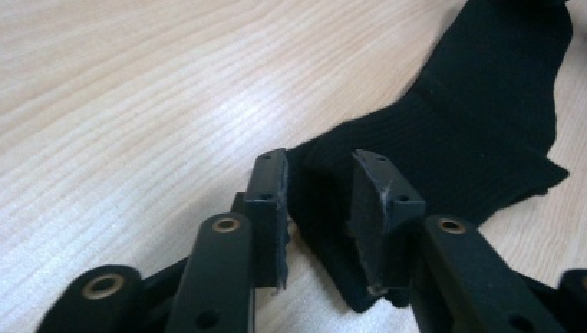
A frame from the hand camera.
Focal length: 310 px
how far away is point <303, 296> from the camera in this shot
Report lengths in centimeters. 12.1 cm
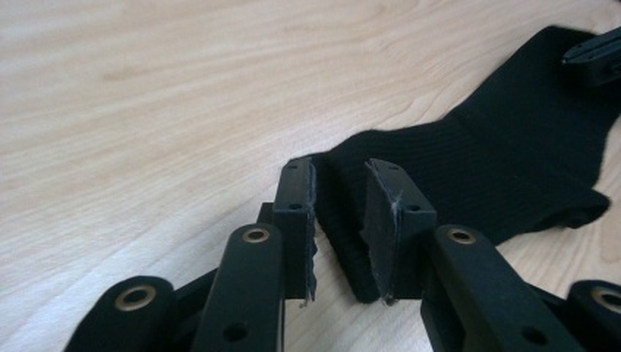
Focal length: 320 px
how far away is point <435, 33> from the camera in this shot
Report lengths in centimeters. 25.7 cm
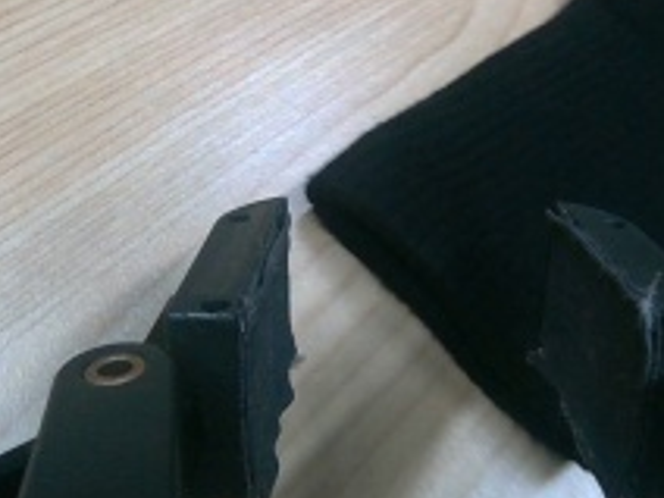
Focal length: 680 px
how far away is point <430, 261> from the camera in this shot
Report lengths in centimeters. 13.0 cm
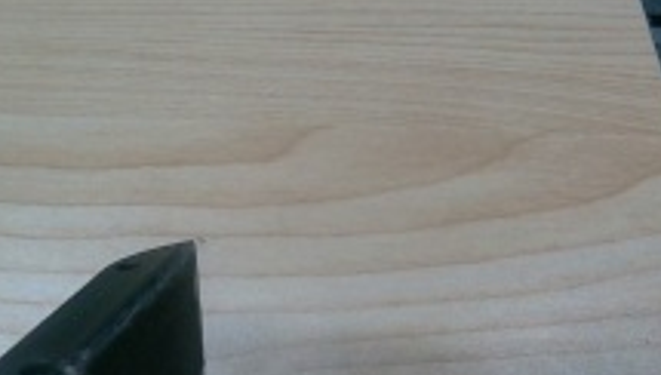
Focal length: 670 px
how far away is point <302, 35> from the camera in this shot
Report lengths in centimeters. 20.2 cm
